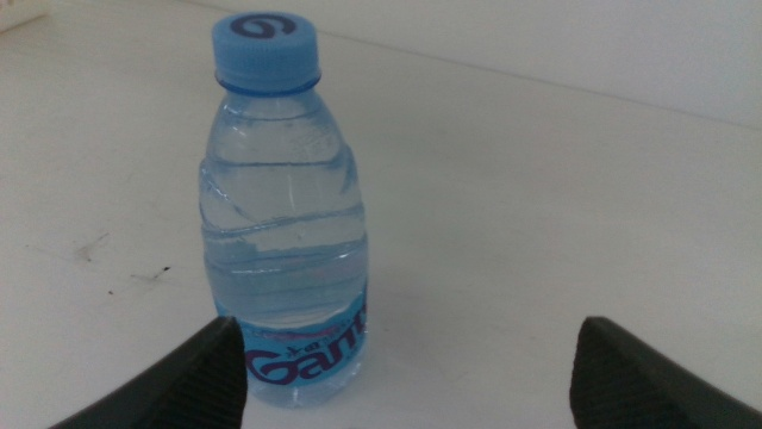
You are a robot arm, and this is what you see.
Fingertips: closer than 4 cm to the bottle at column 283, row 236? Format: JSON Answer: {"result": false}
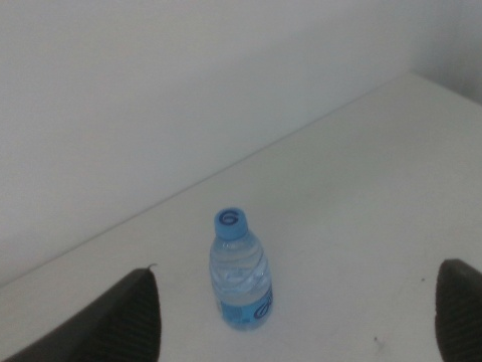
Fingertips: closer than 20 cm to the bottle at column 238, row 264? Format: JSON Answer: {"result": false}
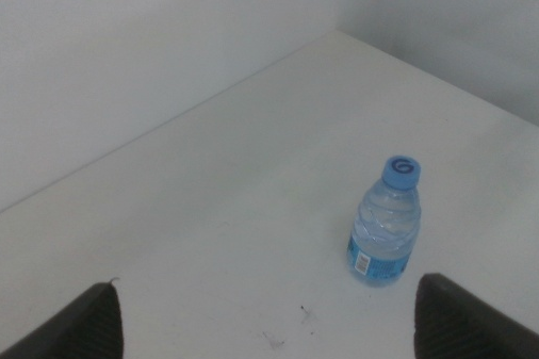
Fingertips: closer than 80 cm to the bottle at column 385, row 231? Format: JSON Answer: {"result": true}
